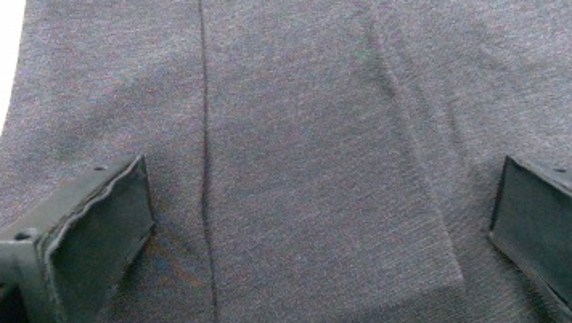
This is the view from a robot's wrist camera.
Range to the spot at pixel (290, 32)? 5.7 in.
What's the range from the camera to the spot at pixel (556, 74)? 5.3 in.
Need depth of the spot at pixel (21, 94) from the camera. 4.8 in.
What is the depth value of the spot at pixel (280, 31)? 5.7 in.
